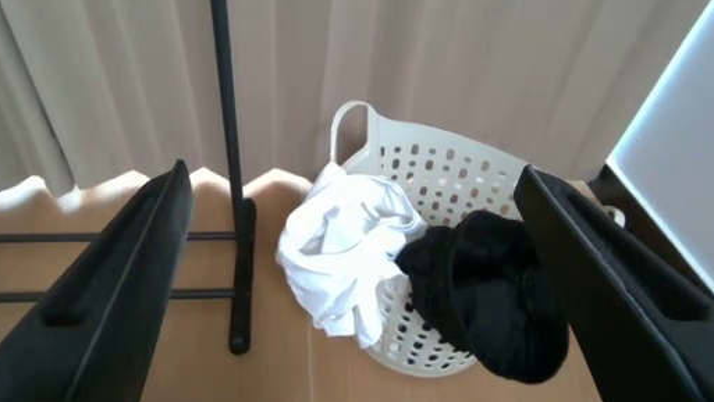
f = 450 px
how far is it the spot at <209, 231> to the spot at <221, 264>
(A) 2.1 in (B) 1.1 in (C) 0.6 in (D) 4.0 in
D
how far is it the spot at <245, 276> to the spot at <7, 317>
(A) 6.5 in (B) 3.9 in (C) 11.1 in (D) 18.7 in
D
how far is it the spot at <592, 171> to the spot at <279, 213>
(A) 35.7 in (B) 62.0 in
A
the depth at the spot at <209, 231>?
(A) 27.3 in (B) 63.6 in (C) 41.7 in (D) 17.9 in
C
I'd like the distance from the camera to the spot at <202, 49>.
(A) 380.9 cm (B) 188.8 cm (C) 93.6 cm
C
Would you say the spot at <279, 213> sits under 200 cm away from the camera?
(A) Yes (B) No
A
